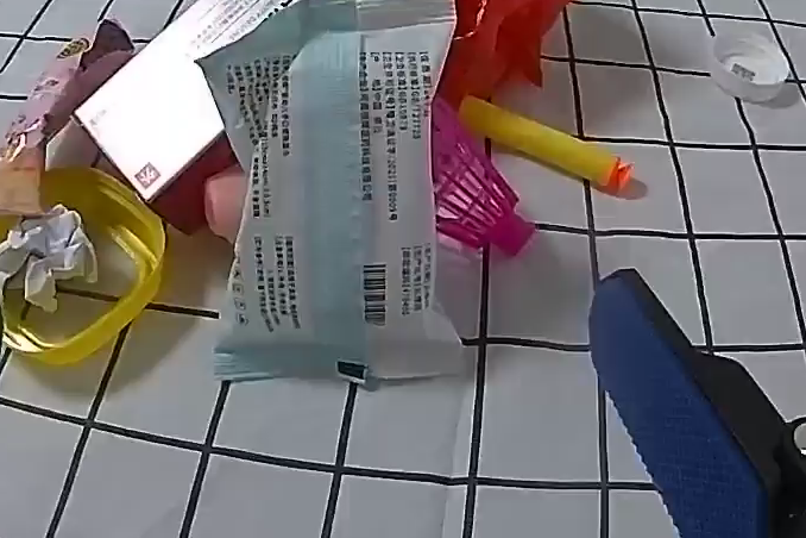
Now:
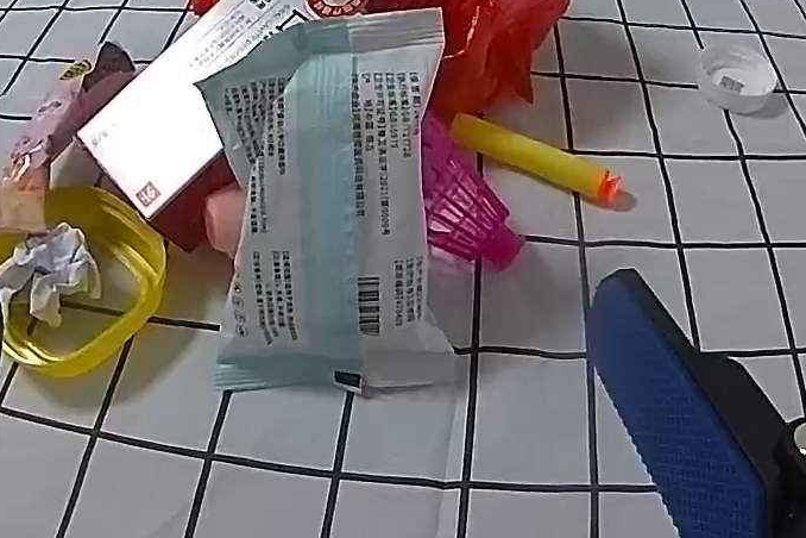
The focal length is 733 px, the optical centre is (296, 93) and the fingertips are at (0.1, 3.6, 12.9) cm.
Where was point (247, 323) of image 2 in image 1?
[248, 310]
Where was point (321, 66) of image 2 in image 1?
[328, 44]
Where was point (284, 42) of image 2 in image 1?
[289, 19]
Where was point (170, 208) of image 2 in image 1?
[170, 191]
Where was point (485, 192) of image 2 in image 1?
[494, 177]
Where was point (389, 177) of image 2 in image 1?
[397, 160]
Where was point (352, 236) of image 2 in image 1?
[358, 220]
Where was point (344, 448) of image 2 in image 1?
[346, 441]
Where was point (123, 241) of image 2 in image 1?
[121, 223]
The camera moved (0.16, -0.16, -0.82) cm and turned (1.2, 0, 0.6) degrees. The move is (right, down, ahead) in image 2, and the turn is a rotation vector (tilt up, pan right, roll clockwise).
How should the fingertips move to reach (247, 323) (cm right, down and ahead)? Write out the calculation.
In image 1: (248, 310)
Lens distortion: small
Corrected for the turn = (248, 310) rotated by (-1.2, 0, -0.6) degrees = (250, 327)
Shift in y = 327 - 323 = 4 px, too small to triangulate
Depth: about 21.1 cm
Right of the camera: about -1.4 cm
Down from the camera: about 6.9 cm
From the fingertips = (right, down, depth) - fingertips = (-1.4, 6.9, 21.1) - (0.1, 3.6, 12.9) = (-1.5, 3.3, 8.2) cm
Between the fingers? no
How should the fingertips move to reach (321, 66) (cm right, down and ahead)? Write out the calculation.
In image 1: (328, 44)
Lens distortion: small
Corrected for the turn = (328, 44) rotated by (-1.2, 0, -0.6) degrees = (328, 59)
Shift in x = 328 - 321 = 7 px, too small to triangulate
Depth: about 20.9 cm
Right of the camera = (x - centre x) * depth / focal length = (321 - 296) * 20.9 / 733 = 0.7 cm
Down from the camera = (y - centre y) * depth / focal length = (66 - 93) * 20.9 / 733 = -0.8 cm
From the fingertips = (right, down, depth) - fingertips = (0.7, -0.8, 20.9) - (0.1, 3.6, 12.9) = (0.6, -4.4, 8.0) cm
Between the fingers? no
